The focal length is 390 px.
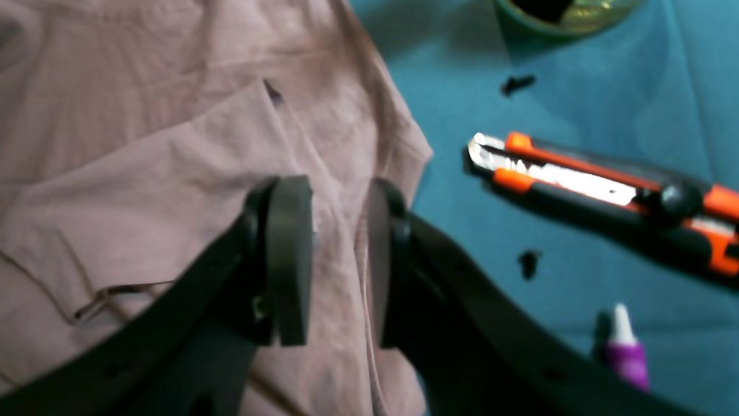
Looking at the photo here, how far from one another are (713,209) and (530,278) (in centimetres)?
9.4

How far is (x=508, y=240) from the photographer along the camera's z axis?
0.226 m

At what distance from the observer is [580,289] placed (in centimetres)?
22.0

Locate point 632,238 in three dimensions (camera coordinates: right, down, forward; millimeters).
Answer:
(140, 17, 223)

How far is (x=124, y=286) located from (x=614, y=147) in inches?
11.55

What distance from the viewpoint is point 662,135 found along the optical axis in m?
0.238

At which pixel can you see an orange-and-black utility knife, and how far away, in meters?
[622,204], 0.217 meters

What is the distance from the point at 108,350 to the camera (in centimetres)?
5.6

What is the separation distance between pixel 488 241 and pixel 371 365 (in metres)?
0.094

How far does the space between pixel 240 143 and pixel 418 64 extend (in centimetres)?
12.0

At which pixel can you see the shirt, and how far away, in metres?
(93, 183), 0.230 metres

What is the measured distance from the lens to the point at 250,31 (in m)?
0.253

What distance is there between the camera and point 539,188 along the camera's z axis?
0.223 m

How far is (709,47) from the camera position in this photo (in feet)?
0.818

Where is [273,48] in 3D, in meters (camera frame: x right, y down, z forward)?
(-0.062, -0.102, 0.252)

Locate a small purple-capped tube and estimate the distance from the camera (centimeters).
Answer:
(624, 346), 20.2 centimeters

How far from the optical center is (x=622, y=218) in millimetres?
217
